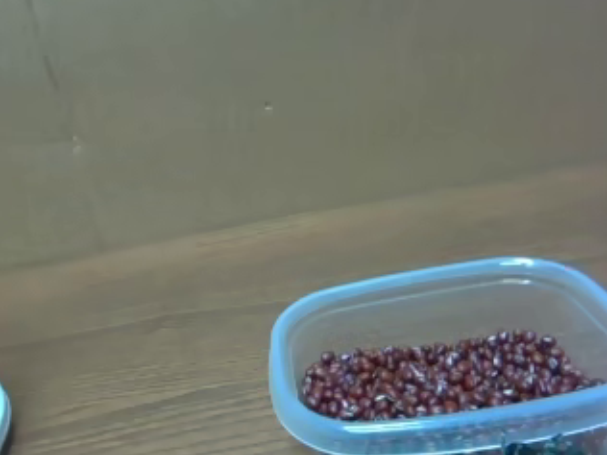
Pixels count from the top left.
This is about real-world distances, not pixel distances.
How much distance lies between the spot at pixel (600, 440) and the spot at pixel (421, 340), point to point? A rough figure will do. approximately 10 cm
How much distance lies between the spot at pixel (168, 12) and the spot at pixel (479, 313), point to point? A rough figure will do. approximately 37 cm
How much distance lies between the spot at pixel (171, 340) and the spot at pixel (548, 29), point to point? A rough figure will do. approximately 41 cm
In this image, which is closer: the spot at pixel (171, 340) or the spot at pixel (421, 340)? the spot at pixel (421, 340)
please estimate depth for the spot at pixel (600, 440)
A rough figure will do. approximately 27 cm
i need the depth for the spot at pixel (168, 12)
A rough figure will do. approximately 55 cm
